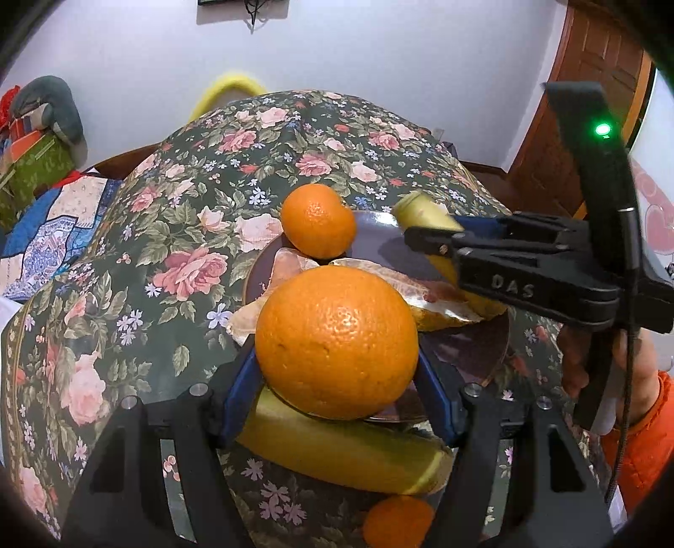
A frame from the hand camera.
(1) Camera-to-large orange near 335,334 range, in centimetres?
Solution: 7.8 centimeters
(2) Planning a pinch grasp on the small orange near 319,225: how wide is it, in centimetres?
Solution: 6.0 centimeters
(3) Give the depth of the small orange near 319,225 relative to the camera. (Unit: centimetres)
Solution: 18.1 centimeters
